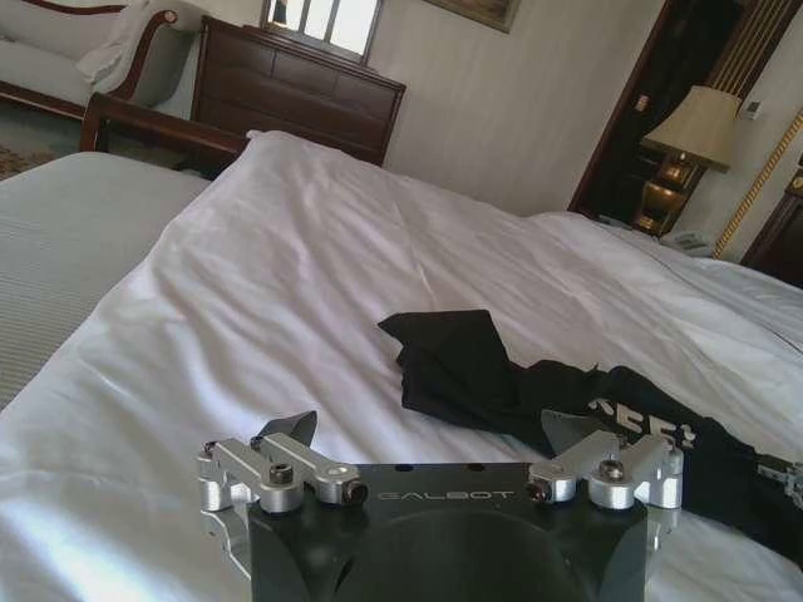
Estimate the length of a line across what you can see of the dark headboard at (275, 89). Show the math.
Actual size ≈ 112.6 cm
Edges: (198, 66), (393, 124)
Apparent size = sqrt((393 - 198)^2 + (124 - 66)^2) = 203 px
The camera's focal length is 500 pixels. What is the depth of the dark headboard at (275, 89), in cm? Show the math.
Distance = focal length * actual size / apparent size = 500 * 112.6 / 203 = 277.3 cm
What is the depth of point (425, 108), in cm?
340.2
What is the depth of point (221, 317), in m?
0.52
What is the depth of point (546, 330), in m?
0.81
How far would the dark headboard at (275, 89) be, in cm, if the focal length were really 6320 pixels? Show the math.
Distance = focal length * actual size / apparent size = 6320 * 112.6 / 203 = 3505.6 cm
